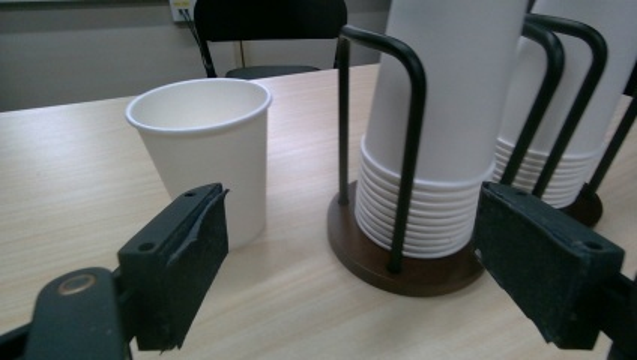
Point (452, 141) has a depth from the camera of 0.15m.
Between point (35, 197) and the single cup at (205, 150), the distance is 0.19m.
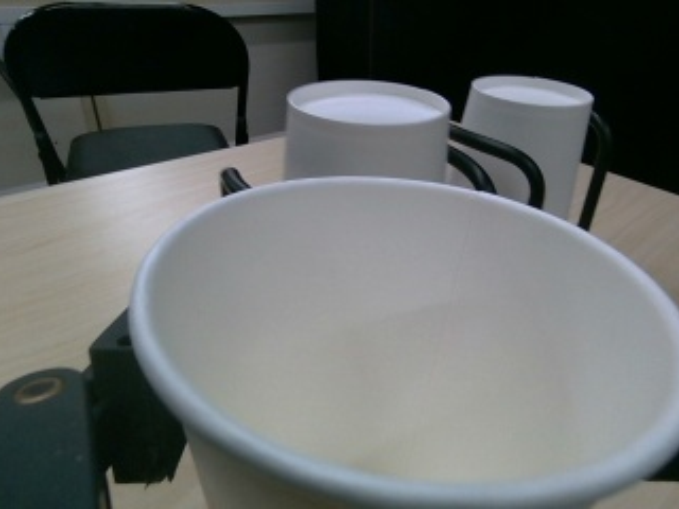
Point (43, 353) has a depth from the camera of 0.26m.
Between the upright white paper cup at (419, 350) and point (565, 350), the distance is 0.03m.
